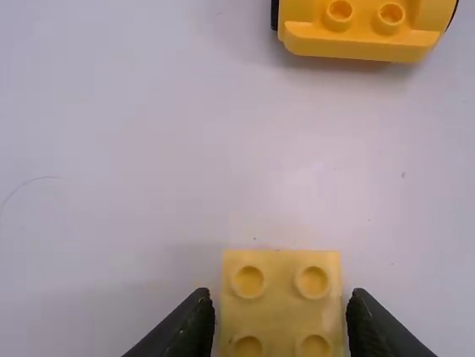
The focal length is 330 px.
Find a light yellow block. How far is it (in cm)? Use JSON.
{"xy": [282, 315], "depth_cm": 9.0}
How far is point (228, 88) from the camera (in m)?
0.12
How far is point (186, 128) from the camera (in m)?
0.12
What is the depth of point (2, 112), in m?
0.12
